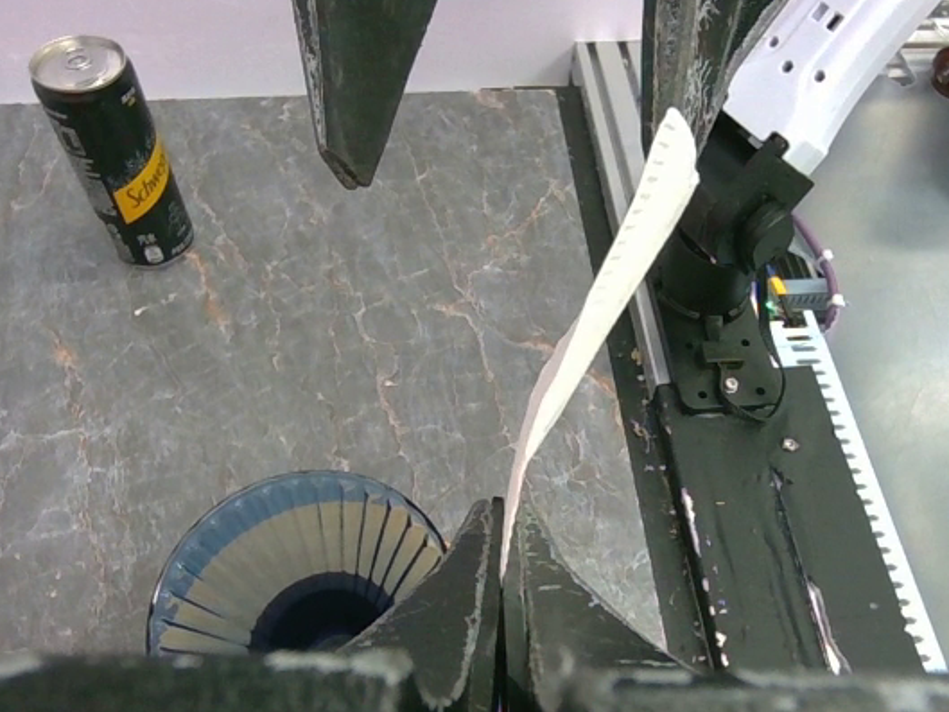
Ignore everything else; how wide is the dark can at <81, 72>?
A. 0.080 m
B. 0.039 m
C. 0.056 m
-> C. 0.056 m
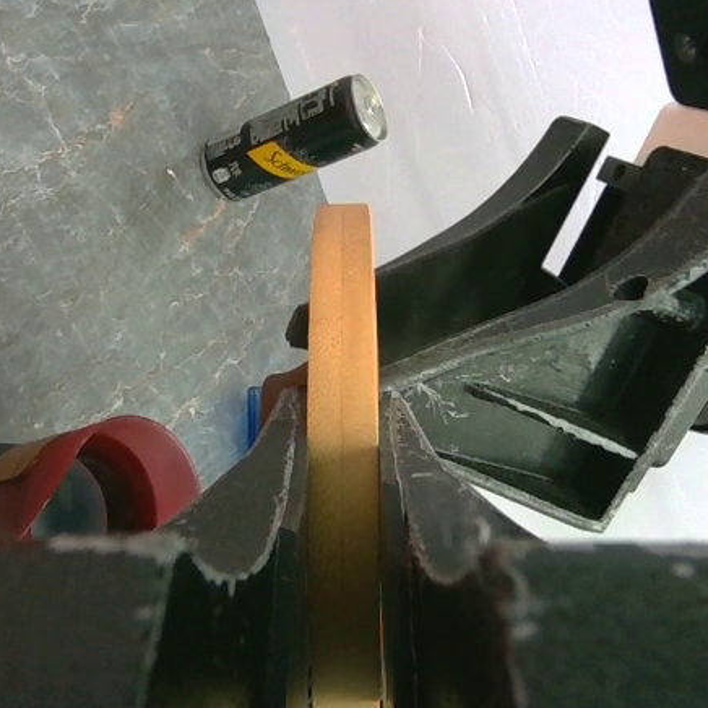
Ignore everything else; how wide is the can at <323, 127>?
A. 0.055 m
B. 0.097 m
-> A. 0.055 m
